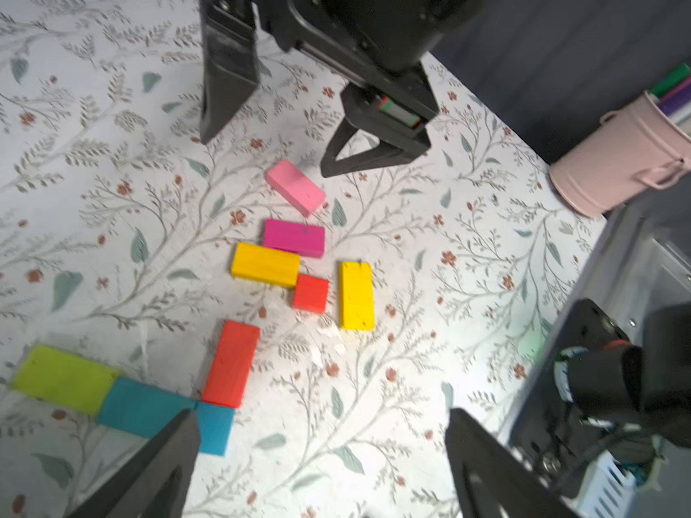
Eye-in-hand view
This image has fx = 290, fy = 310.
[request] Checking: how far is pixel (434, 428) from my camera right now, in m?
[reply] 0.272
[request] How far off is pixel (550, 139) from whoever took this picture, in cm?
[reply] 49.6
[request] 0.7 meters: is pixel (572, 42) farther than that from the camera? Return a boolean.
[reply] False
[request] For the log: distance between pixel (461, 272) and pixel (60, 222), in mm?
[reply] 396
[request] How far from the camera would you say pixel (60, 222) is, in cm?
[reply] 22.9
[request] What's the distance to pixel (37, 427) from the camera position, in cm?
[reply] 18.3
